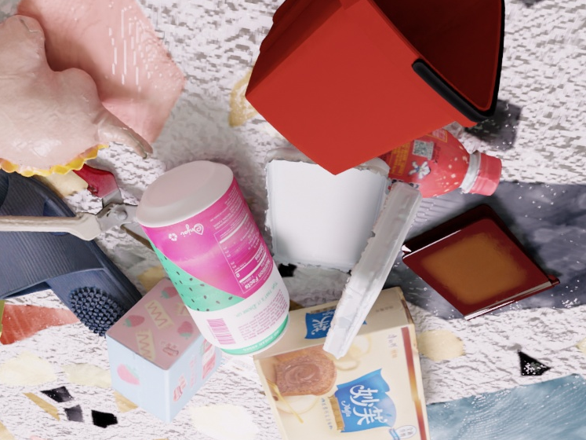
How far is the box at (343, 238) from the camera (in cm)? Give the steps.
Endpoints: (342, 173), (340, 357)
Physical size ≈ 14.6 cm
Size in pixels = √((342 - 340)² + (357 - 173)²) = 184 px
Focal length ≈ 720 px
Depth = focal length × physical size / size in pixels = 720 × 14.6 / 184 = 57.1 cm
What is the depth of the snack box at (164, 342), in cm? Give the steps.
Endpoints: (114, 389), (191, 316)
Physical size ≈ 10.7 cm
Size in pixels = √((191 - 114)² + (389 - 316)²) = 106 px
Depth = focal length × physical size / size in pixels = 720 × 10.7 / 106 = 72.7 cm
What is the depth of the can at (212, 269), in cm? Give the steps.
Endpoints: (171, 169), (261, 351)
Physical size ≈ 17.7 cm
Size in pixels = √((261 - 171)² + (351 - 169)²) = 203 px
Depth = focal length × physical size / size in pixels = 720 × 17.7 / 203 = 62.8 cm
